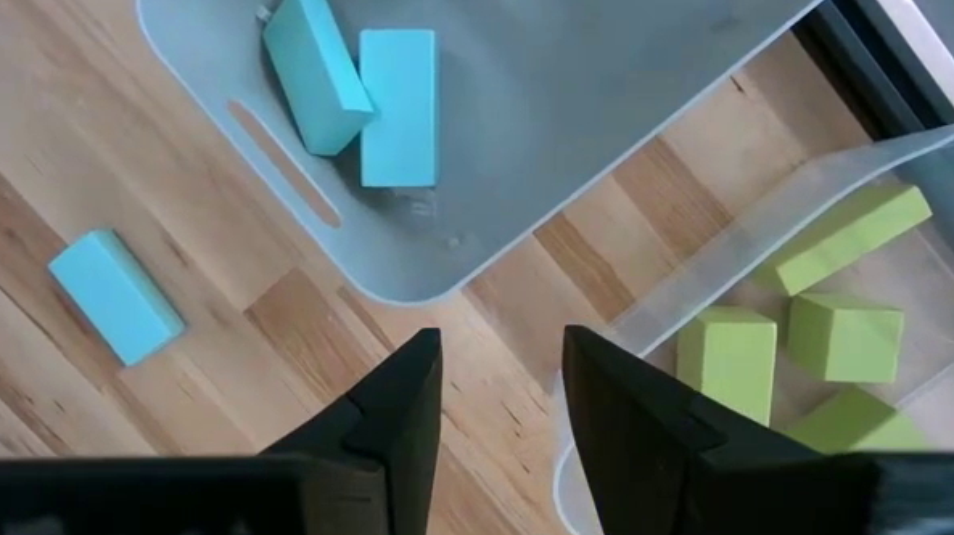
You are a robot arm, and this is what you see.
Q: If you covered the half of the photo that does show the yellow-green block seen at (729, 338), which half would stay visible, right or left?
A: left
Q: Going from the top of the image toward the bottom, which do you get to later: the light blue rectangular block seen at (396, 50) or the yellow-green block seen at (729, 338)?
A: the yellow-green block
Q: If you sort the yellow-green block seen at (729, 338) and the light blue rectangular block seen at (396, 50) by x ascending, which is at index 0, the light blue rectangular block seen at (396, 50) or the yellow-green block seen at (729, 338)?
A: the light blue rectangular block
